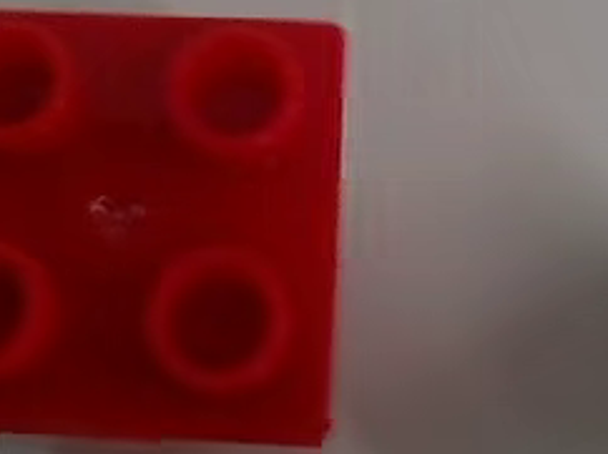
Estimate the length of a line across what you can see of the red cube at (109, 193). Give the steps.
True size ~ 3.0 cm
Endpoints: (100, 434), (117, 15)
Apparent size = sqrt((117 - 100)**2 + (434 - 15)**2) = 419 px
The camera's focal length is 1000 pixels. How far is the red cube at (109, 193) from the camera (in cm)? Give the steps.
Distance = focal length * true size / apparent size = 1000 * 3.0 / 419 = 7.2 cm
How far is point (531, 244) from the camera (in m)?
0.104
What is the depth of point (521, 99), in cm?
10.7
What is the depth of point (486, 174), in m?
0.106
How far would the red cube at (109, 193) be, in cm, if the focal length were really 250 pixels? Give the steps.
Distance = focal length * true size / apparent size = 250 * 3.0 / 419 = 1.8 cm
